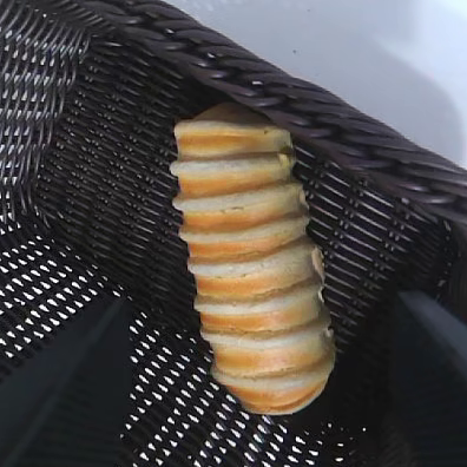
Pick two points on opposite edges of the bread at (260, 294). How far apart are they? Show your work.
Real size ≈ 13.9 cm
Edge pixels: (222, 106), (285, 413)
Apparent size = √((285 − 222)² + (413 − 106)²) = 313 px
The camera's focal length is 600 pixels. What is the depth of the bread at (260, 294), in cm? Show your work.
Depth = focal length × real size ÷ apparent size = 600 × 13.9 ÷ 313 = 26.6 cm
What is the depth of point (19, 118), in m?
0.333
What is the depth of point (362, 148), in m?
0.198
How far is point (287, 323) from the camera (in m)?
0.264
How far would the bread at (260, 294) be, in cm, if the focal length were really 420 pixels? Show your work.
Depth = focal length × real size ÷ apparent size = 420 × 13.9 ÷ 313 = 18.7 cm
